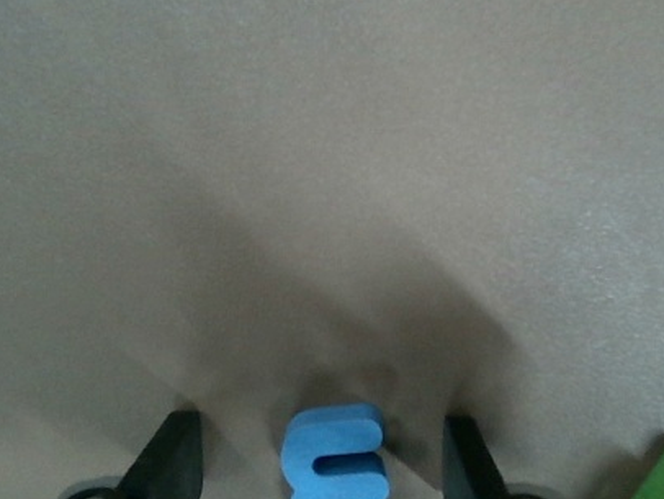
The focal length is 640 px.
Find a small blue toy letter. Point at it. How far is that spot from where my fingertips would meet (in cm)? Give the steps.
Where the fingertips would meet: at (321, 466), depth ≈ 16.4 cm
Small blue toy letter: at (332, 465), depth ≈ 14.7 cm
Ahead = object depth − fingertip depth = 14.7 − 16.4 = -1.7 cm
Right of the fingertips ≈ 0.4 cm
Down from the fingertips ≈ -0.7 cm
Distance = √(ahead² + right² + down²) = √((-1.7)² + 0.4² + (-0.7)²) = 1.9 cm
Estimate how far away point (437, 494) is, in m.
0.152
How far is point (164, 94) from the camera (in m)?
0.134
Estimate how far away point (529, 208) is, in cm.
13.6
